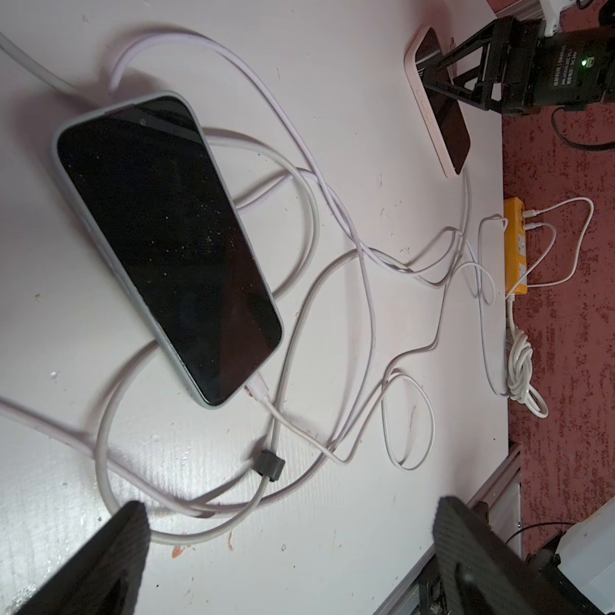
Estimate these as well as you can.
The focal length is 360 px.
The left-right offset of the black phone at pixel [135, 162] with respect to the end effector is 7.5 cm to the left.
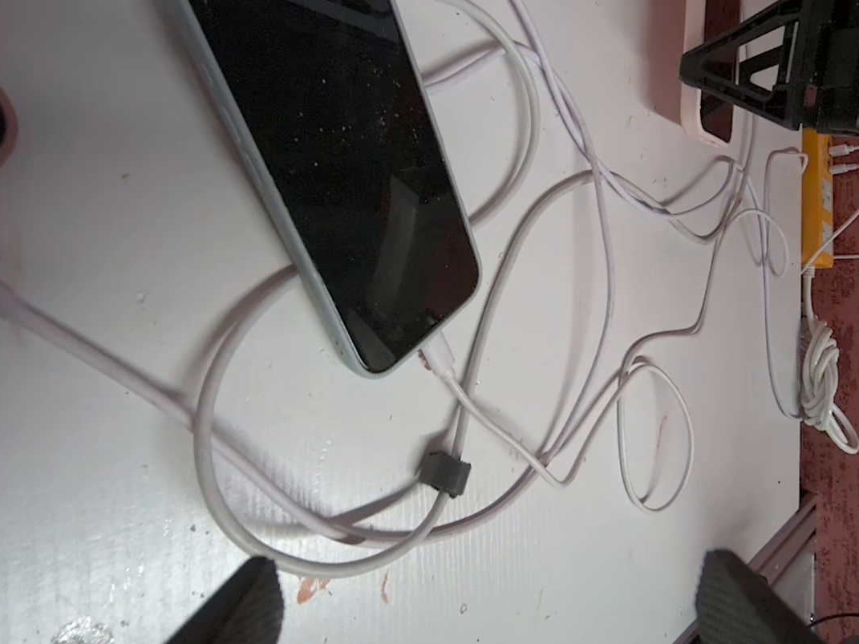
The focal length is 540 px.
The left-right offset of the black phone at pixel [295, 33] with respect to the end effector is 6.4 cm to the left.
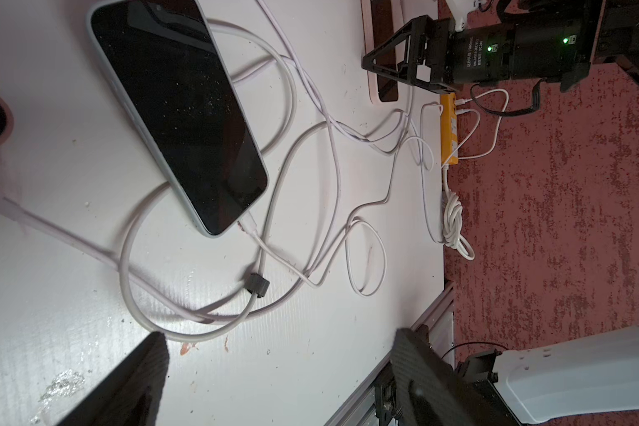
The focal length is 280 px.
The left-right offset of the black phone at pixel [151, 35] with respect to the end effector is 7.8 cm to the left.
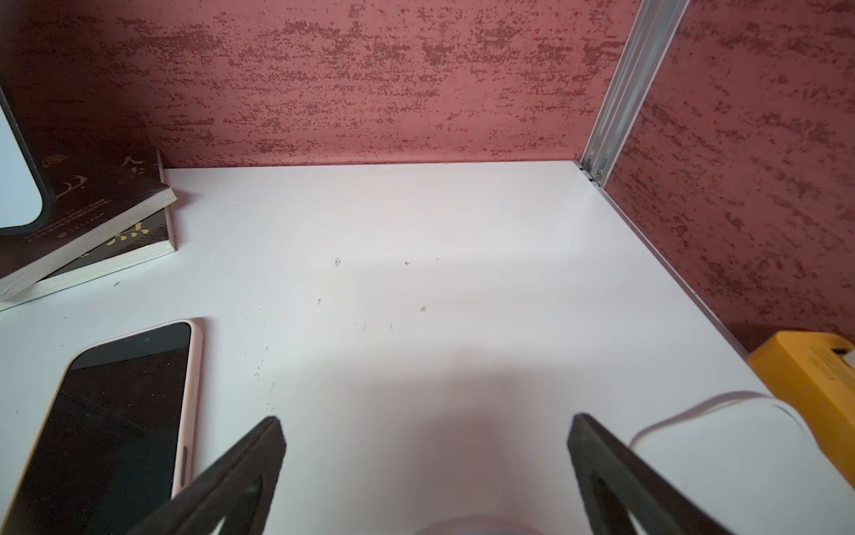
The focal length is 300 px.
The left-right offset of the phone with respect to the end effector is 17.7 cm to the left.
